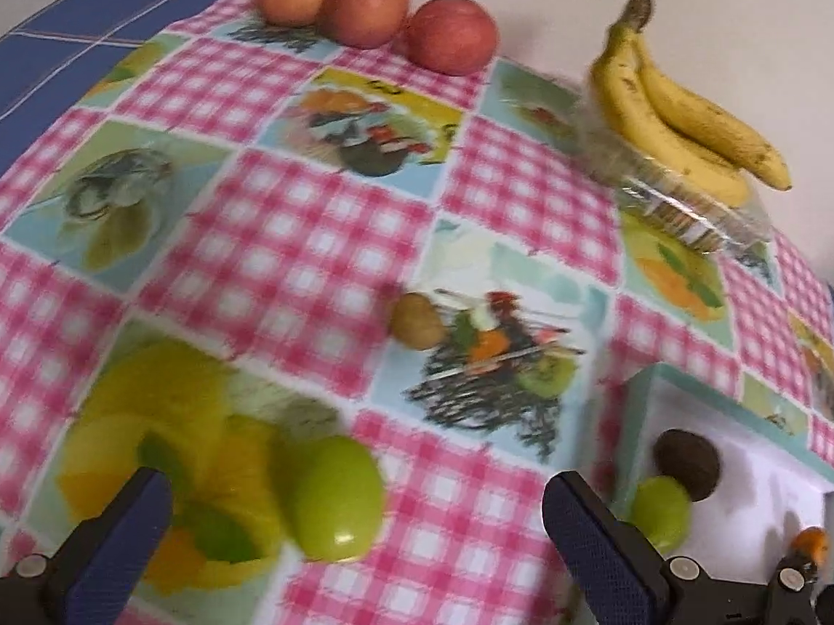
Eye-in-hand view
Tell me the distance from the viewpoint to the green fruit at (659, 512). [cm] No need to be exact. 14 cm
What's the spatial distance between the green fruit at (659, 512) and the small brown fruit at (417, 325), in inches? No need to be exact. 5 in
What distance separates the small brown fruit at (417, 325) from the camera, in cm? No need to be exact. 19 cm
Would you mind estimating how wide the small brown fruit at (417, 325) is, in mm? 22 mm
